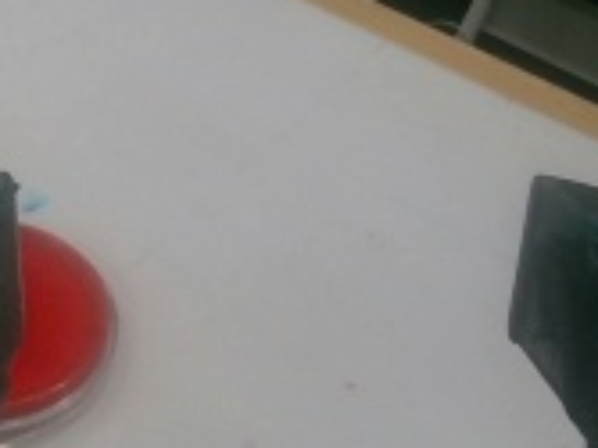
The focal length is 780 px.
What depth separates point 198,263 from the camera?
284 millimetres

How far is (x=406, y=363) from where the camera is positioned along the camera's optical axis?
0.916ft

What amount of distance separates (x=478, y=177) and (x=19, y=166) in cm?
21.8

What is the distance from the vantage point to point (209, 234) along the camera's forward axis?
0.974 ft

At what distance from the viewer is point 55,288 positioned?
0.233m

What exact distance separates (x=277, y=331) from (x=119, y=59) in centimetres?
17.5

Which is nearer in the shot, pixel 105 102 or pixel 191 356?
pixel 191 356

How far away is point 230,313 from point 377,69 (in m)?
0.224

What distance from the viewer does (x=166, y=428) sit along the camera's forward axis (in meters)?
0.227

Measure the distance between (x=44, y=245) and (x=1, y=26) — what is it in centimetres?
16.8

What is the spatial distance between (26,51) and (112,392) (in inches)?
7.67

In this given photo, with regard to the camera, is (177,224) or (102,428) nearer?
(102,428)

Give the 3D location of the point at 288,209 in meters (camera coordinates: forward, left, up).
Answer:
(0.323, 0.006, 0.006)

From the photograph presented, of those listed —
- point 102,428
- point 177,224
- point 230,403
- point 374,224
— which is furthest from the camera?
point 374,224

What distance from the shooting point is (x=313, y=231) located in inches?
12.53

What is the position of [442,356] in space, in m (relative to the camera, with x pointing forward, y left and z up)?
(0.287, -0.050, -0.047)

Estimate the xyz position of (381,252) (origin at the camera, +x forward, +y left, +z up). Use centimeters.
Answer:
(32.3, -3.2, -1.2)

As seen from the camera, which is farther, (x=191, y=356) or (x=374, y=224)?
(x=374, y=224)

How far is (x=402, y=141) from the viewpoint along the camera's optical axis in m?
0.394

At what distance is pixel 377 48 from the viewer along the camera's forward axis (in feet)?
1.530

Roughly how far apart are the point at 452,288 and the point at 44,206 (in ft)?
0.532

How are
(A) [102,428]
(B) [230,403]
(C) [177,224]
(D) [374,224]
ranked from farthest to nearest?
(D) [374,224]
(C) [177,224]
(B) [230,403]
(A) [102,428]

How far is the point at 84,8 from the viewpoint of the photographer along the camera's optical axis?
0.401 m
